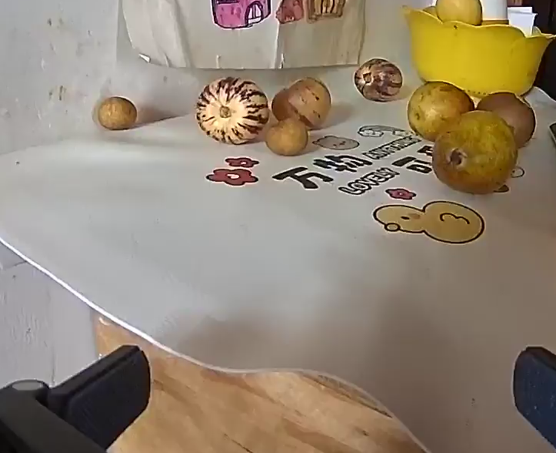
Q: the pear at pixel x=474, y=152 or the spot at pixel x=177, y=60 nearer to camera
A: The pear at pixel x=474, y=152 sits closer.
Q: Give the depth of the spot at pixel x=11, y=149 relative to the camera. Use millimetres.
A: 365 millimetres, roughly.
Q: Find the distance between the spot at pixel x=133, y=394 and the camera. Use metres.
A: It's about 0.119 metres away.
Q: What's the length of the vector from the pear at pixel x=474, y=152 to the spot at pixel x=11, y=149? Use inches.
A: Best guess: 12.1 inches.
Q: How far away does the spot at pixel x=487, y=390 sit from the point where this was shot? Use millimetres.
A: About 180 millimetres.
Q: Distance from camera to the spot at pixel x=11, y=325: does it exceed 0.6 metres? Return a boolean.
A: false
